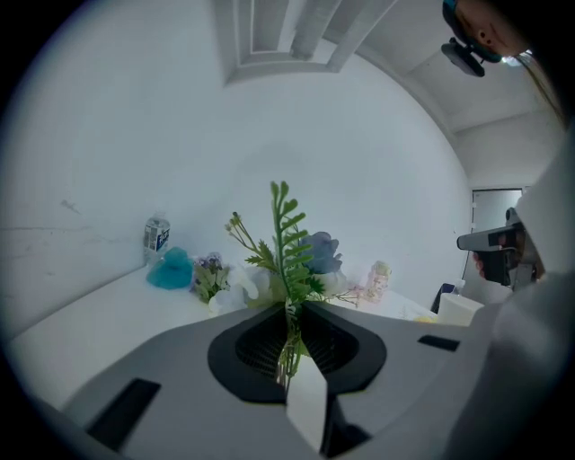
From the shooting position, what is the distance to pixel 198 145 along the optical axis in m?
0.426

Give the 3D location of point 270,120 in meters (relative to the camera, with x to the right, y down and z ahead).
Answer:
(-0.084, -0.478, 0.483)

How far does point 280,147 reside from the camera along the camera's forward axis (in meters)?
0.504

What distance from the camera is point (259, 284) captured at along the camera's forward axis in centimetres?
10.6

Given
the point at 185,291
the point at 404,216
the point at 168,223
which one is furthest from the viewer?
the point at 404,216

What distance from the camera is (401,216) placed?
2.235 ft

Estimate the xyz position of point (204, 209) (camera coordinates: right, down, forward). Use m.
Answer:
(-0.327, -0.085, 0.462)

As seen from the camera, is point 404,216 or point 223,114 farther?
point 404,216

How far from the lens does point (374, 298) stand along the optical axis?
498 mm

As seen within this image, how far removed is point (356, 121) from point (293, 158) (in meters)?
0.452

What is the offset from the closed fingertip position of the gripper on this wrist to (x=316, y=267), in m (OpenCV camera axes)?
(0.014, -0.023, 0.004)

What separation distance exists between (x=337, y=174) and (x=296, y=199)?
8.85 inches

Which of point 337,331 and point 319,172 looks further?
point 319,172

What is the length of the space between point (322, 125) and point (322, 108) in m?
0.112

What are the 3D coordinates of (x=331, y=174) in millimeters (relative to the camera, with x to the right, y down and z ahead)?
(183, -255, 561)

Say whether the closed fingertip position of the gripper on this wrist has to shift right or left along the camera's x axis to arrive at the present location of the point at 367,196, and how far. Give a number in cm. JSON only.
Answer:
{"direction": "right", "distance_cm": 37.0}

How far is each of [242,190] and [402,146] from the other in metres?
1.029

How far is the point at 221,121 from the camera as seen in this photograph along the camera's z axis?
0.439m

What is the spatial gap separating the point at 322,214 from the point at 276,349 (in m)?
0.533

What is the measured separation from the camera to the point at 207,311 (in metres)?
0.254

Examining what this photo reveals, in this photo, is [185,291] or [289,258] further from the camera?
[185,291]

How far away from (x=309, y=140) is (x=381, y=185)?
44.2 cm

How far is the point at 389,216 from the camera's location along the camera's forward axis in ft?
2.156

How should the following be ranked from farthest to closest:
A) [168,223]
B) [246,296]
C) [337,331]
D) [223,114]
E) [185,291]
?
[223,114] → [168,223] → [185,291] → [246,296] → [337,331]

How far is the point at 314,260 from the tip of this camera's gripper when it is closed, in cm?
3.2

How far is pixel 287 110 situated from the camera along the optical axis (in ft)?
1.618

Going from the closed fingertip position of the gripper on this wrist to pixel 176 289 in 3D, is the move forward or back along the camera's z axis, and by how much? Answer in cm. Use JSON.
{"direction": "forward", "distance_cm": 16.9}
